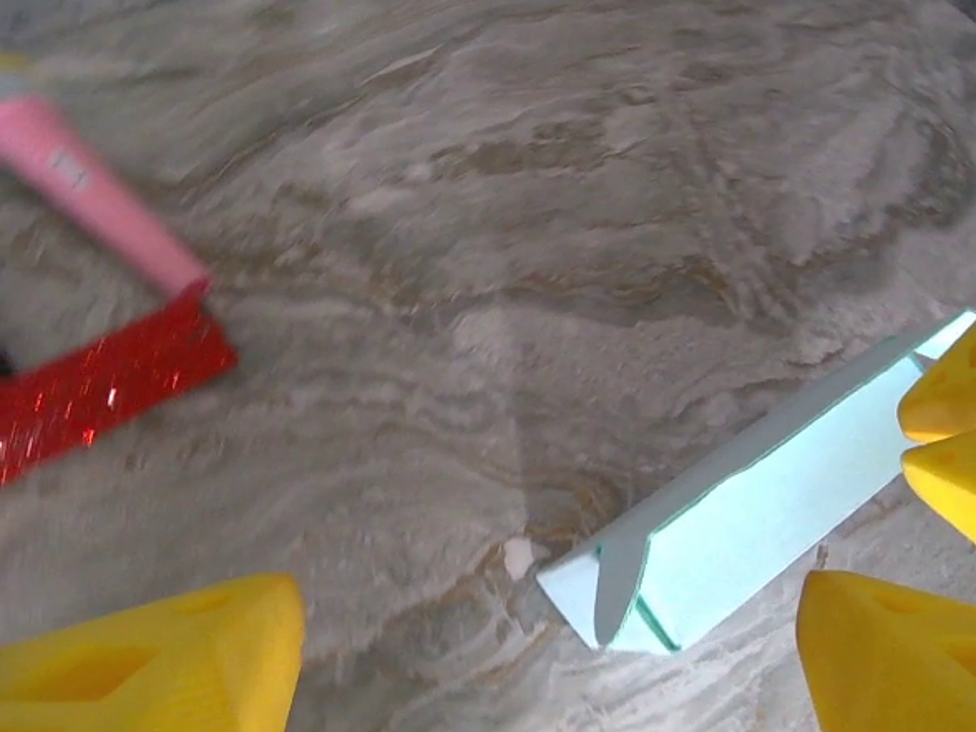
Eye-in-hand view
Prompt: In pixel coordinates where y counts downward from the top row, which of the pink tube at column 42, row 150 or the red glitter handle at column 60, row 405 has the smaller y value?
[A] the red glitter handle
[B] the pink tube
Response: B

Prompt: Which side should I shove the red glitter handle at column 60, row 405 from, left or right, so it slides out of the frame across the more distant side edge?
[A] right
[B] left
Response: B

